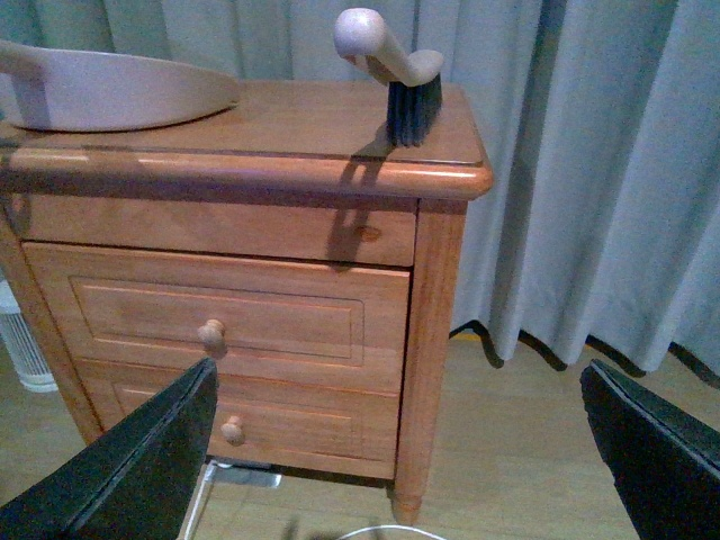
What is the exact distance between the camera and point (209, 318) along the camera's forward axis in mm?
440

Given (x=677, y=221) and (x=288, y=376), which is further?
(x=677, y=221)

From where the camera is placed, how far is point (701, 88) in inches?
24.48

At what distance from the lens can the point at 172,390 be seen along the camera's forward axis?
0.09 meters

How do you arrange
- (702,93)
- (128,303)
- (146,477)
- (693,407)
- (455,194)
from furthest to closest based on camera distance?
1. (693,407)
2. (702,93)
3. (128,303)
4. (455,194)
5. (146,477)

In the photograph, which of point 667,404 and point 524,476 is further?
point 524,476

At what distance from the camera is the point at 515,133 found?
75.5 cm

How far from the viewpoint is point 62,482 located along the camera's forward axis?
64mm

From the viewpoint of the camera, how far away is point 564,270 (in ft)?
2.78

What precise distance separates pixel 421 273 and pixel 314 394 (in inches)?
7.61

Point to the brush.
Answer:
(399, 78)

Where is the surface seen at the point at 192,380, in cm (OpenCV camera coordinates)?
(-3.4, 2.1, 8.9)

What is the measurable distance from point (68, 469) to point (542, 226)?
831mm

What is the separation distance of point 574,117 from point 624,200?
0.15 m

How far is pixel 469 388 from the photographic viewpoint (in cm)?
87.5

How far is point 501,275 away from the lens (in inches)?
35.19

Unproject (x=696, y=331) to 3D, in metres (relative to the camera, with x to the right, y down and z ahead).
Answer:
(0.640, 0.107, 0.844)

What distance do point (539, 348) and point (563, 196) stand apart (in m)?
0.38
